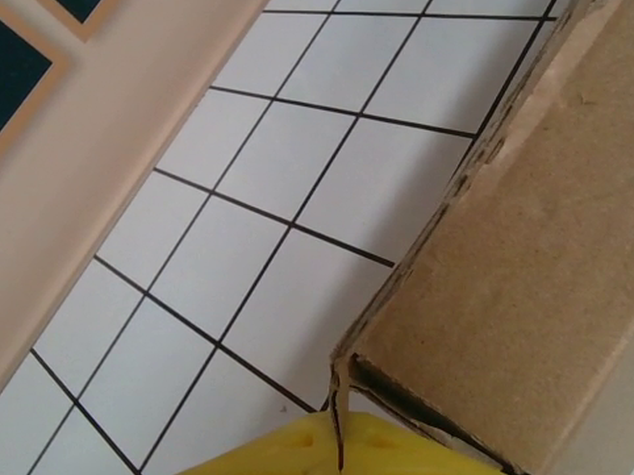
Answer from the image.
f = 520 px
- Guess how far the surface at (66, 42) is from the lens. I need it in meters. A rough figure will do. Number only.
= 0.46
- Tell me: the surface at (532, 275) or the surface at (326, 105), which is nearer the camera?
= surface at (532, 275)
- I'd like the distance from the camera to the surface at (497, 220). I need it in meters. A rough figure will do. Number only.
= 0.12
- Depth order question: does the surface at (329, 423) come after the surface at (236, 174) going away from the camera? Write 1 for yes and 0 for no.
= 0
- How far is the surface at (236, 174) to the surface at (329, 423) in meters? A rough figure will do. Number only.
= 0.37
